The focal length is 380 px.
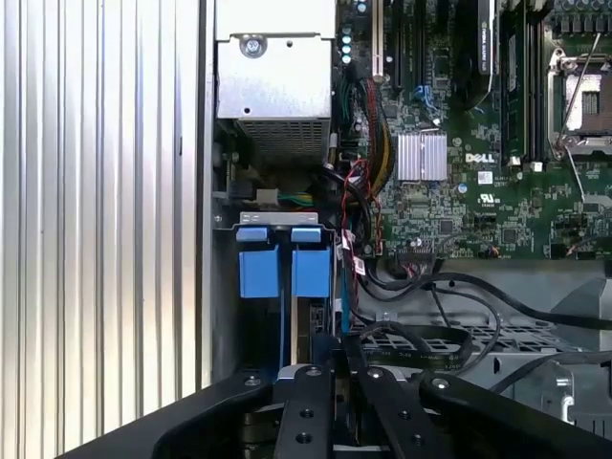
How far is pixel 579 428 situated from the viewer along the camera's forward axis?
0.262 ft

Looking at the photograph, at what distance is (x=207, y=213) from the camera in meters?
0.20

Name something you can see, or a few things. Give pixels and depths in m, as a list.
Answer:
- disk (312, 272): 0.213 m

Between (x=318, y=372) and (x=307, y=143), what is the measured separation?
182mm

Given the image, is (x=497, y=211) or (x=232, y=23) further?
(x=497, y=211)

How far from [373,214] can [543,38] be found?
22.4 centimetres

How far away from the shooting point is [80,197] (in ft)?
1.23

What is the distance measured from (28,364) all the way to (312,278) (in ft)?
1.11

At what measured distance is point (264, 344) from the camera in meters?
0.32

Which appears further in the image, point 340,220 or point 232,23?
point 340,220

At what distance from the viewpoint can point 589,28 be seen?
1.125 feet

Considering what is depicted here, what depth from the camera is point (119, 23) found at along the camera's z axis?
380mm

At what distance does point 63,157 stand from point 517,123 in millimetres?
430

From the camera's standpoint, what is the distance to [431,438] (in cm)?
7.7

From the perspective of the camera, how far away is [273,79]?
20.5 cm

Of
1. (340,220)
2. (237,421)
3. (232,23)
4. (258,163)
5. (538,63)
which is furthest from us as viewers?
(538,63)

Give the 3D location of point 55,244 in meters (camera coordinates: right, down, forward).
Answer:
(-0.249, 0.010, 0.374)

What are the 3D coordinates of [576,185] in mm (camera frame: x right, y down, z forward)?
(249, -46, 344)
